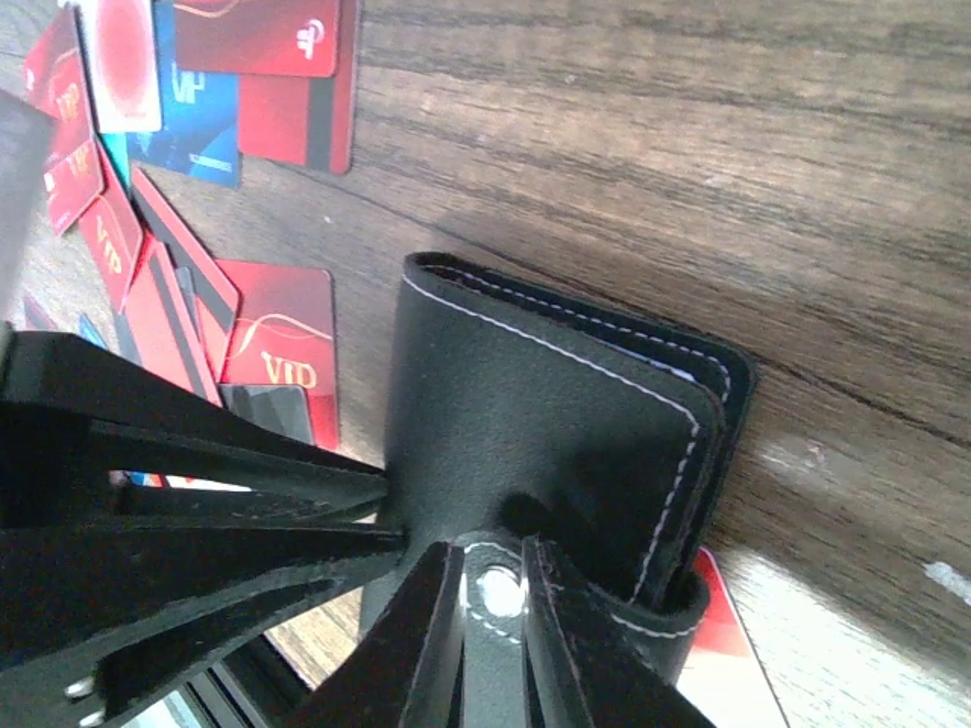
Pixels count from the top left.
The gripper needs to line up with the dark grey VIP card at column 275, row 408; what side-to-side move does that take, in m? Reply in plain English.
Centering the tool tip on the dark grey VIP card at column 275, row 408 calls for a sideways translation of 0.071 m to the left.

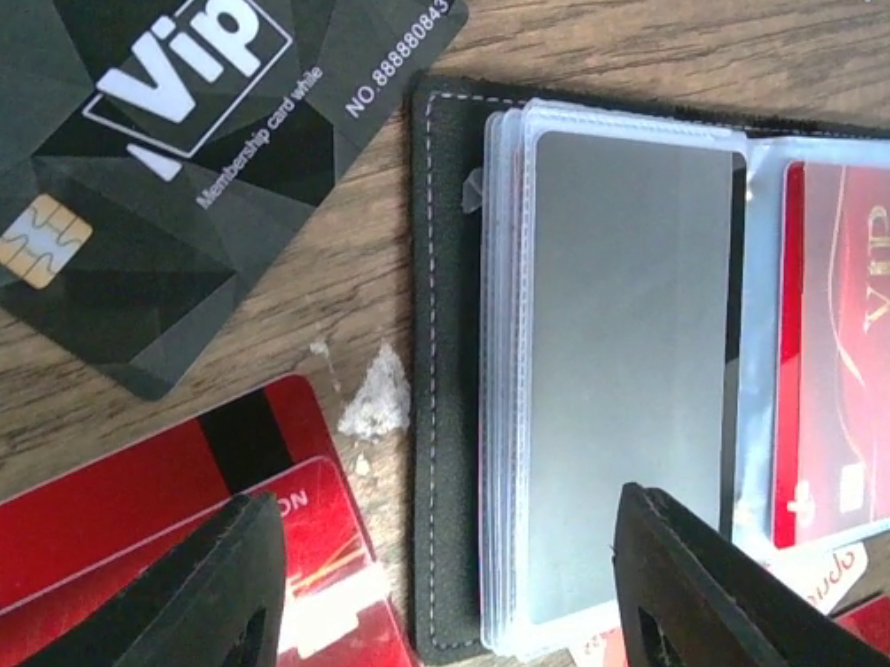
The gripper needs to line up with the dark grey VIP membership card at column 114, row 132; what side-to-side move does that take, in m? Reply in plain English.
Centering the tool tip on the dark grey VIP membership card at column 114, row 132 calls for a sideways translation of 0.049 m to the left.

